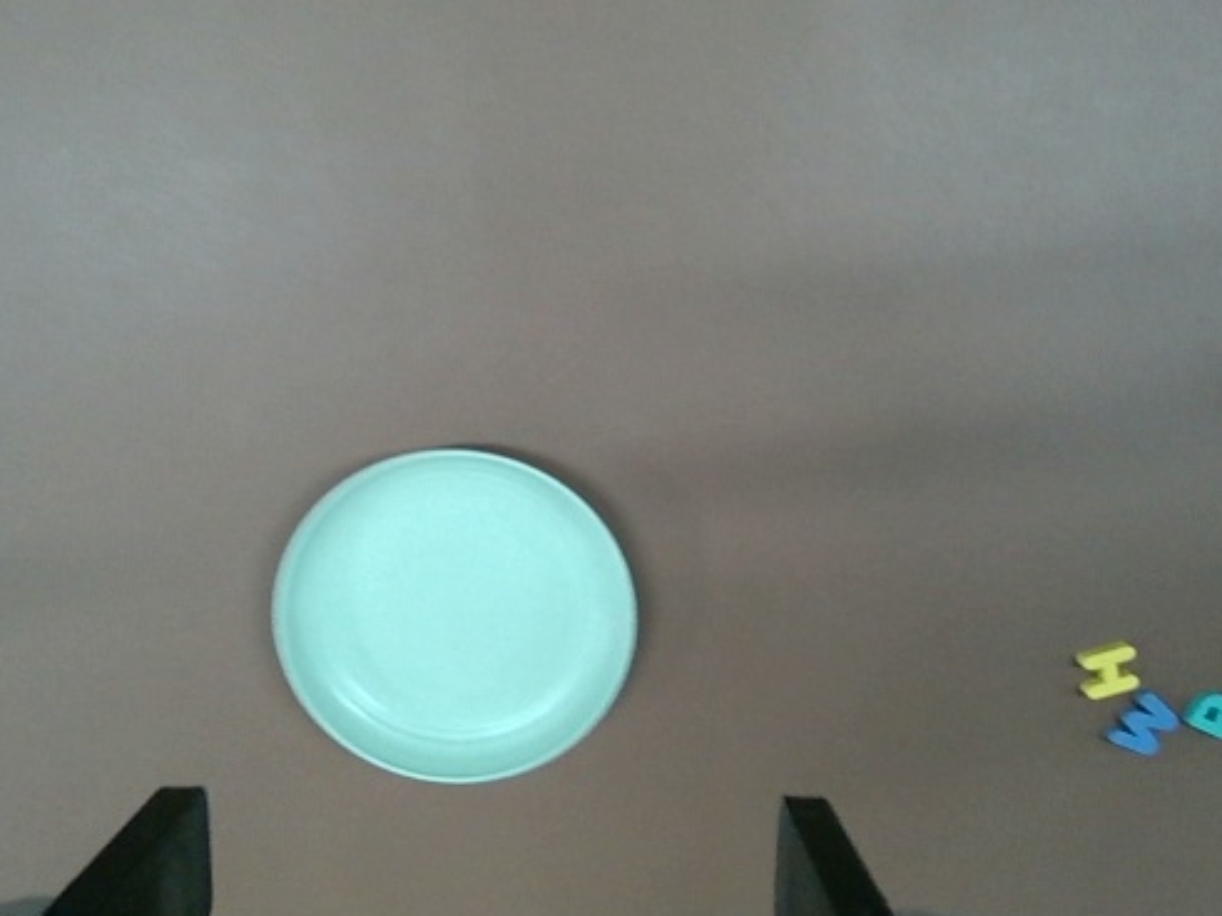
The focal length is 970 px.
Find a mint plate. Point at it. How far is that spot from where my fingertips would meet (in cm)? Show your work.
Where the fingertips would meet: at (497, 843), depth ≈ 16.4 cm
Mint plate: at (456, 618), depth ≈ 55.9 cm
Ahead = object depth − fingertip depth = 55.9 − 16.4 = 39.5 cm
Right of the fingertips ≈ -4.8 cm
Down from the fingertips ≈ 1.9 cm
Total distance = √(ahead² + right² + down²) = √(39.5² + (-4.8)² + 1.9²) = 39.8 cm
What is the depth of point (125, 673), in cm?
56.2
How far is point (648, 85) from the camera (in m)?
0.499
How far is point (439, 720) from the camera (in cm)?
57.3
